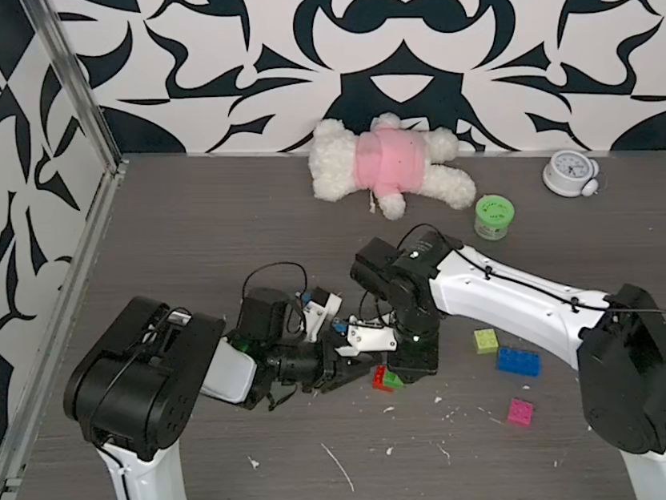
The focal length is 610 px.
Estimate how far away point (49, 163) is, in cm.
106.2
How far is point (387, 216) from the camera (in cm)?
111.9
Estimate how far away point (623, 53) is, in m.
1.103
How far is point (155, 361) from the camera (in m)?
0.581
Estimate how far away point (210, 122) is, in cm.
121.5
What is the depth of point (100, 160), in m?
1.240
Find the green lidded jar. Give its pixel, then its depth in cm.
(493, 213), 108.2 cm
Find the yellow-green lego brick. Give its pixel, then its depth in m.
(485, 344), 0.956 m
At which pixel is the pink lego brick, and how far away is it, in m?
(520, 413), 0.879 m
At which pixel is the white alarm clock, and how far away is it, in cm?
(569, 171), 116.1 cm
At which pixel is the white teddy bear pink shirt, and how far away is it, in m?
(395, 163), 1.097 m
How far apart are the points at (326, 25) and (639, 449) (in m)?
0.814
